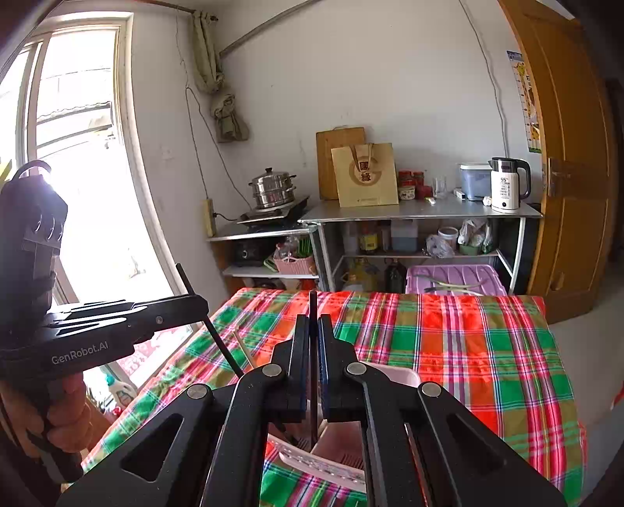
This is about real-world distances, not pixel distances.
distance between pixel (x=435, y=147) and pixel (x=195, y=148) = 1.43 m
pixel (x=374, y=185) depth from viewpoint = 1.13 m
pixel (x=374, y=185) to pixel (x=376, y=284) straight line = 0.68 m
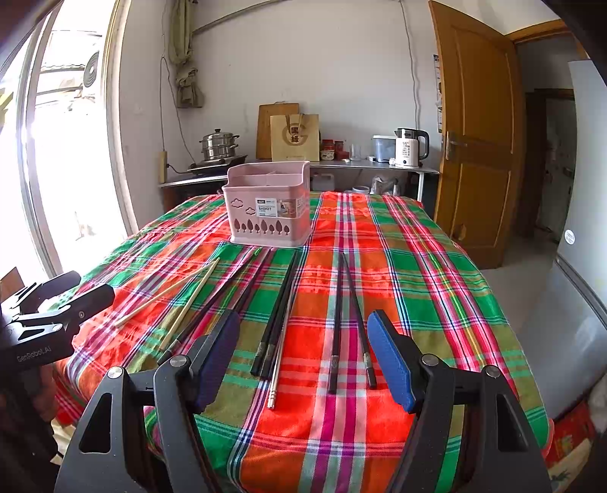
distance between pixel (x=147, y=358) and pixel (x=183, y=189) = 1.64 m
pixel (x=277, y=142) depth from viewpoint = 1.37 m
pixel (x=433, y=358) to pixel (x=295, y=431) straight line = 0.13 m
